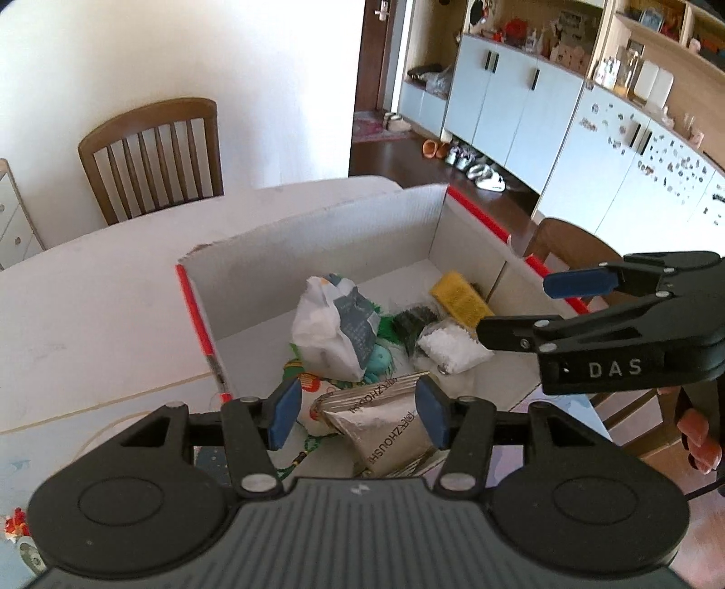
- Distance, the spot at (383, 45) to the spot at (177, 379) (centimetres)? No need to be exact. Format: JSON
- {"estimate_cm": 313}
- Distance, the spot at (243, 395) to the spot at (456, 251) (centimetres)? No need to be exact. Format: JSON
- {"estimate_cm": 27}
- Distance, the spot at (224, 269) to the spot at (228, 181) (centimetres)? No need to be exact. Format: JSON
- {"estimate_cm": 104}
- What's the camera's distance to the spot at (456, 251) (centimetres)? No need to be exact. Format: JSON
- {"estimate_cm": 37}
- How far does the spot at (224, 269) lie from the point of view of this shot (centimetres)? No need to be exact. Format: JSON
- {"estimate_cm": 27}
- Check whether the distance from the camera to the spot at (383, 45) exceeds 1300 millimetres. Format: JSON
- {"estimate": true}
